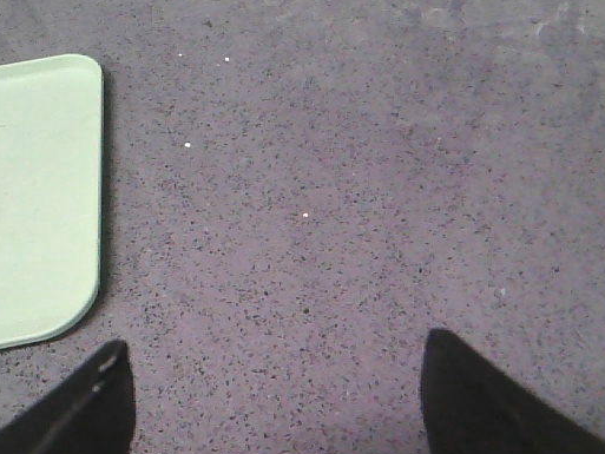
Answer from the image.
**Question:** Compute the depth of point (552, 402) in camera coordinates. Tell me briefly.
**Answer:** Around 30.5 cm.

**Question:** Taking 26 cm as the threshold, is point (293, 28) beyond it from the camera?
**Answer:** yes

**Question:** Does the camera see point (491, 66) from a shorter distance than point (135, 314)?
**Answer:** no

